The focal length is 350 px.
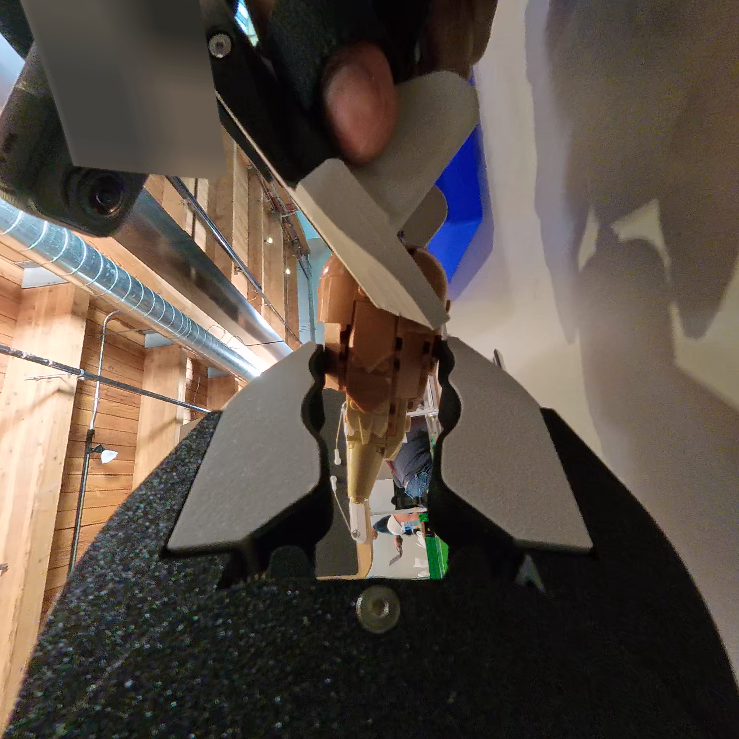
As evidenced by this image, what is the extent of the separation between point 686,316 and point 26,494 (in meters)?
3.080

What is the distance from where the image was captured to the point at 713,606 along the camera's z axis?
0.097 meters

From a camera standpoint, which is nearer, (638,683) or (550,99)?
(638,683)

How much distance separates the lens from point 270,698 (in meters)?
0.042

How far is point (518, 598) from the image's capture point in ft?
0.164

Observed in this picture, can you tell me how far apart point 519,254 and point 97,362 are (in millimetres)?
3897

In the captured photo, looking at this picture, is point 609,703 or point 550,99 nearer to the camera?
point 609,703

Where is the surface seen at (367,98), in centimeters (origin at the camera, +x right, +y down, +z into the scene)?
(0.0, -6.7, 8.7)

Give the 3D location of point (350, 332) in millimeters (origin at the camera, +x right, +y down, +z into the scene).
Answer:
(-6, -13, 123)

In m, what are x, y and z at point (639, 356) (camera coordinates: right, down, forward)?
(0.092, -0.004, 0.117)

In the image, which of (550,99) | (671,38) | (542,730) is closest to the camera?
(542,730)

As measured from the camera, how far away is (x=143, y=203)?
8.393 feet

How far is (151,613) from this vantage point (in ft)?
0.178

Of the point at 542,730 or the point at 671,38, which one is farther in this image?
the point at 671,38

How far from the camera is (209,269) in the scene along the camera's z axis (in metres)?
3.285

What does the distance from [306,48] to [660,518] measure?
6.84 inches

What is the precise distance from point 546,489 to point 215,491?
67 mm

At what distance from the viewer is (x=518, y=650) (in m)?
0.045

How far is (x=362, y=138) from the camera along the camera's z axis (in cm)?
9.2

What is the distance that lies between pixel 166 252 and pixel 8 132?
3457 millimetres

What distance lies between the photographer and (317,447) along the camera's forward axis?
8.1 cm

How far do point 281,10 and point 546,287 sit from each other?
153 mm

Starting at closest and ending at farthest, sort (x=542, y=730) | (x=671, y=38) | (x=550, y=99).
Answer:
(x=542, y=730), (x=671, y=38), (x=550, y=99)
